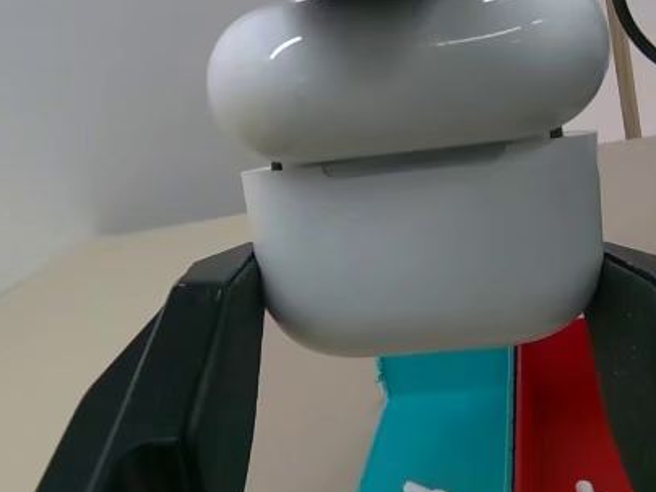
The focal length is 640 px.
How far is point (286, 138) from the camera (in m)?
0.080
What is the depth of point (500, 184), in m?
0.083
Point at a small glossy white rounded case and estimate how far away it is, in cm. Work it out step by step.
Location: (422, 221)
Edges: (245, 181), (594, 151)
Span in the image = √((594 - 245)² + (181 - 151)²) = 350 px
Actual span ≈ 4.7 cm
Depth = focal length · actual span / span in the image = 640 · 4.7 / 350 = 8.6 cm
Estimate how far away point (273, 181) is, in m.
0.086
